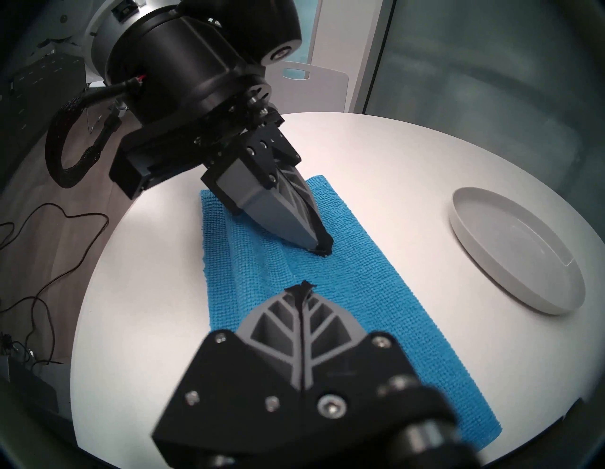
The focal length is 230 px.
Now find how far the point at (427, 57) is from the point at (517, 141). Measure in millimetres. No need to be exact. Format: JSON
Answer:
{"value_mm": 484}
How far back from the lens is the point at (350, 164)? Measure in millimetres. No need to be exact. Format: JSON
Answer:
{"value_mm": 300}
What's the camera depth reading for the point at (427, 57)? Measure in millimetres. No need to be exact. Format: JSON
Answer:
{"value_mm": 794}
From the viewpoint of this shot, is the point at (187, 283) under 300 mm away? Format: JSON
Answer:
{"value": true}
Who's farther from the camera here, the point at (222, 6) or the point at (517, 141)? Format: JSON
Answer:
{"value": "point at (517, 141)"}
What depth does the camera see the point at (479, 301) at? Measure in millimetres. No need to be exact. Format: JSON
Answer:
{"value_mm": 156}
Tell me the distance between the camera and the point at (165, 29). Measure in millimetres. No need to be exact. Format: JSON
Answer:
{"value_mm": 93}
